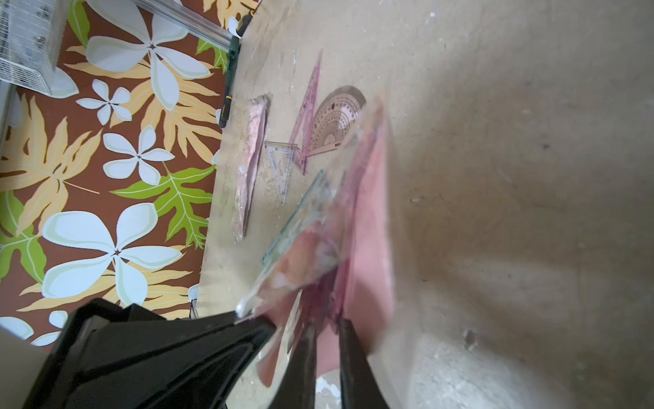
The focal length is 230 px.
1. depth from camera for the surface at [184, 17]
61.4 centimeters
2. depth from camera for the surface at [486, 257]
10.8 centimeters
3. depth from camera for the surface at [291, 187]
27.2 centimeters
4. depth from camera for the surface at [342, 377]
7.8 centimeters
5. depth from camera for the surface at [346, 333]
8.5 centimeters
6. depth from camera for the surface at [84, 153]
53.1 centimeters
